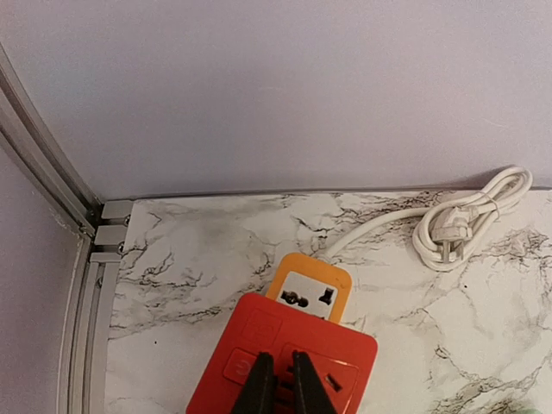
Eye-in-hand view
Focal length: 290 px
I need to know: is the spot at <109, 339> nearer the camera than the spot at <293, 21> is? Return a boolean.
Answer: false
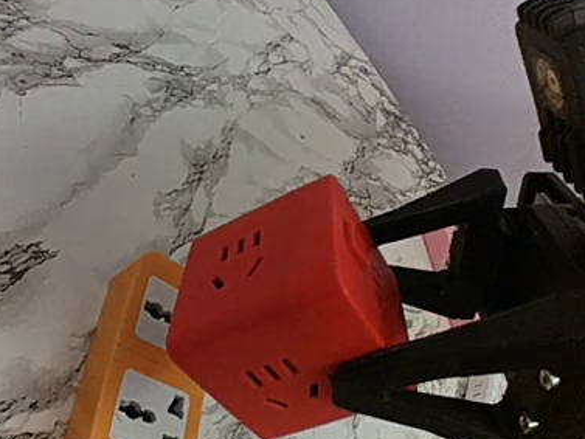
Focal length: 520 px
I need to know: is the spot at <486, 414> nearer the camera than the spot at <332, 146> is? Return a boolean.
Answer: true
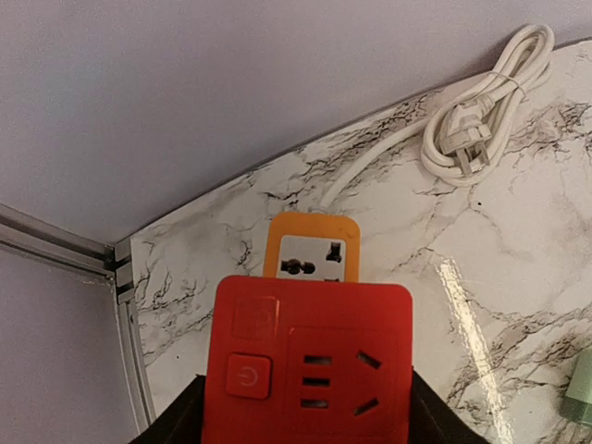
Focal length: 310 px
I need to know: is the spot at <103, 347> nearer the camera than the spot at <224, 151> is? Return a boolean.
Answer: false
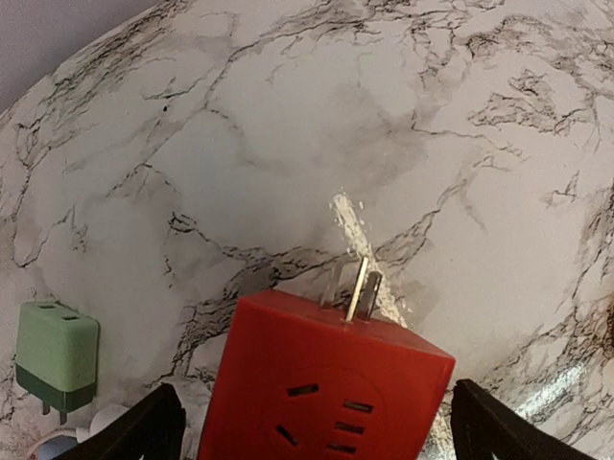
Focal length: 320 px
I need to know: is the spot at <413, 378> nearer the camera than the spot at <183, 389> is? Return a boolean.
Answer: true
